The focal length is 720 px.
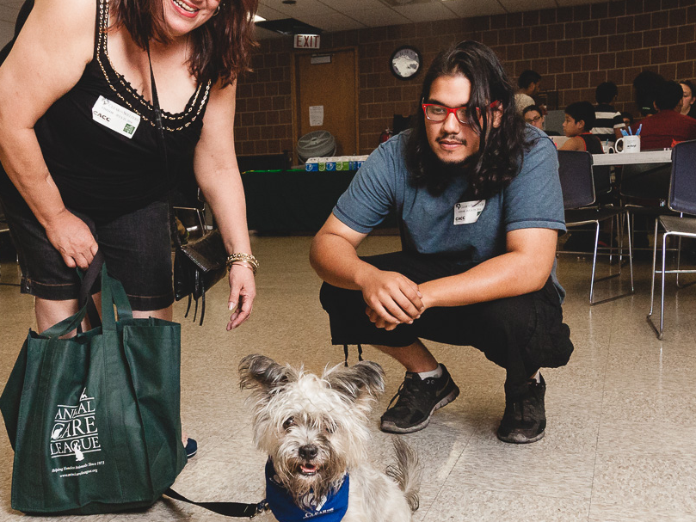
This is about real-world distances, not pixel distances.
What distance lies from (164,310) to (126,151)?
424 mm

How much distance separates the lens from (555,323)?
195cm

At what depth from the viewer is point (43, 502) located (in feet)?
5.02

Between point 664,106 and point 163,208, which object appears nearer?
point 163,208

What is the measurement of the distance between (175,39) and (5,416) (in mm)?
871

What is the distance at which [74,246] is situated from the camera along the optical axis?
1.48m

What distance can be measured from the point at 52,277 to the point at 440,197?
1017 millimetres

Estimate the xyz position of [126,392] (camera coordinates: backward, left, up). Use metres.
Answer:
(-1.48, 0.46, -0.27)

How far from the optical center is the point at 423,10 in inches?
385

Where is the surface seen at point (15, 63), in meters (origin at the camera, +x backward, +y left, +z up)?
(-1.31, 0.64, 0.38)

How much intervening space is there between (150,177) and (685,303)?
319cm

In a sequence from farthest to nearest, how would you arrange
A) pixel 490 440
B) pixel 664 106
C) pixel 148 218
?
pixel 664 106 → pixel 490 440 → pixel 148 218

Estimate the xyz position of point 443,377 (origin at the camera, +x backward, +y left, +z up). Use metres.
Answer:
(-2.25, -0.29, -0.35)

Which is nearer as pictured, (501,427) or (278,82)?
(501,427)

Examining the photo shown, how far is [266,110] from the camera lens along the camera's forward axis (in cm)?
1175

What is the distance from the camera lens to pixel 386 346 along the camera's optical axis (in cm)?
211

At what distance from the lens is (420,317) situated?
1.89 meters

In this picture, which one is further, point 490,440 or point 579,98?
point 579,98

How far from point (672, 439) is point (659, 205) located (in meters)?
2.87

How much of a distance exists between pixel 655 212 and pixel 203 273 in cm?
328

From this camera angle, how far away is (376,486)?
4.43ft

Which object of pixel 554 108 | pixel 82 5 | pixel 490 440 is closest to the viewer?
pixel 82 5

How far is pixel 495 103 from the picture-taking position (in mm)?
1766
